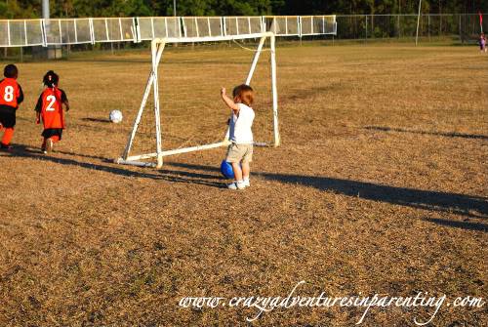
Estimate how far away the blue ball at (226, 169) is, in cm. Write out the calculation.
Edge pixels: (224, 159), (229, 179)
Actual size ≈ 25.0 cm
Apparent size = √((229 − 224)² + (179 − 159)²) = 21 px
Focal length ≈ 780 px
Distance from the camera = focal length × actual size / apparent size = 780 × 25.0 / 21 = 928.6 cm
